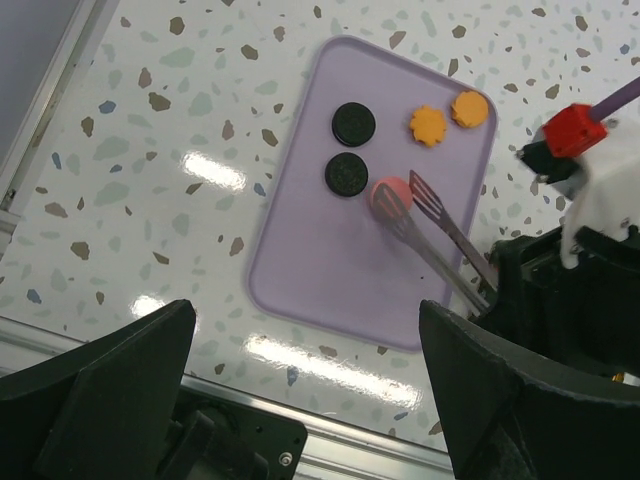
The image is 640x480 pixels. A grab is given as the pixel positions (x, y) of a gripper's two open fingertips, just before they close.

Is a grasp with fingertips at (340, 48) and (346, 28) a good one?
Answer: No

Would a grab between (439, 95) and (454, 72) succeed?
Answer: Yes

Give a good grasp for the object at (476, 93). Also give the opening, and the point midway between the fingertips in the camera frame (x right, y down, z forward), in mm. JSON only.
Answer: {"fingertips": [[438, 91], [444, 71]], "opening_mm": 25, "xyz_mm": [131, -185, 442]}

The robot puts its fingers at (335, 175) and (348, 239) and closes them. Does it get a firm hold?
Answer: No

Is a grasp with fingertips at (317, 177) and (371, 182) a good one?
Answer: Yes

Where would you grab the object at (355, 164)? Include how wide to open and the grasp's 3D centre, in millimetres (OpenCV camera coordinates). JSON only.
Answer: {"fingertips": [[324, 151], [365, 201]], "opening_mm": 68, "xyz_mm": [20, -71, 415]}

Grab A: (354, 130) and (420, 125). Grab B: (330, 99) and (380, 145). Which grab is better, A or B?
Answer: B

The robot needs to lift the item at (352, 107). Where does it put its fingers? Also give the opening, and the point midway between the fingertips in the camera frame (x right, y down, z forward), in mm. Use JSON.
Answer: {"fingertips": [[327, 106], [375, 147]], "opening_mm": 67, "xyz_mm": [27, -125, 419]}

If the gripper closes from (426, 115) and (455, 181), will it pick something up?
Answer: No

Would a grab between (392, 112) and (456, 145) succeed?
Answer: Yes

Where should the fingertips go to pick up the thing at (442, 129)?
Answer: [[408, 104], [441, 152]]

